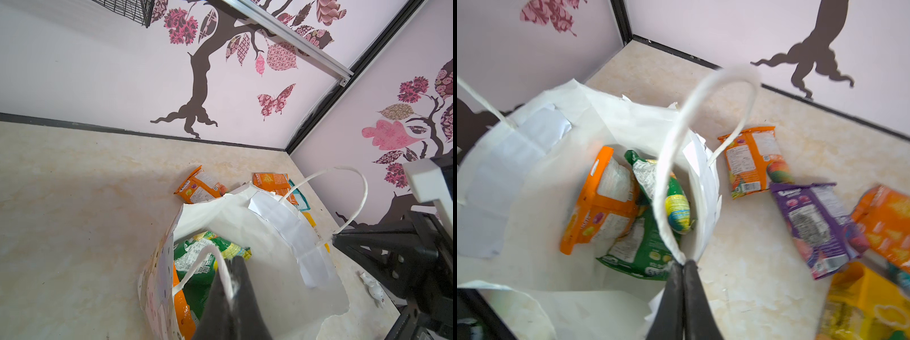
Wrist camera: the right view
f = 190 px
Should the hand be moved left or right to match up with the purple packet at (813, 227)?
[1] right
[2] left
1

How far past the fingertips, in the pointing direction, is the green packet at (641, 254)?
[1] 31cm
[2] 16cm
2

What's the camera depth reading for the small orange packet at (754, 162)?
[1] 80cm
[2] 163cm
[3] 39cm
3

